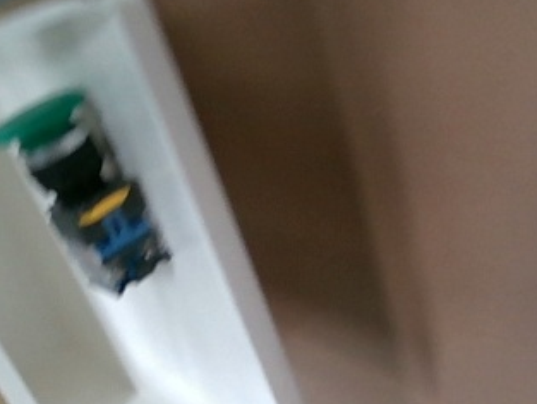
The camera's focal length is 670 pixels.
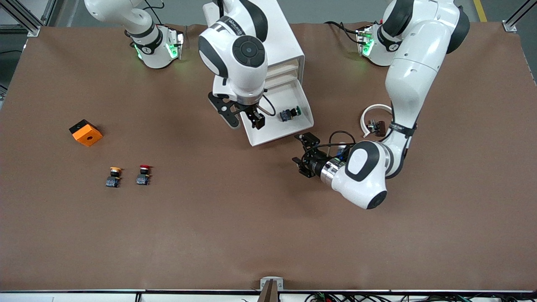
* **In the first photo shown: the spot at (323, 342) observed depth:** 38.4 cm
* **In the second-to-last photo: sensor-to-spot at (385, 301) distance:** 31.6 cm
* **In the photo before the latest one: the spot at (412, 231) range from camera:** 27.7 cm
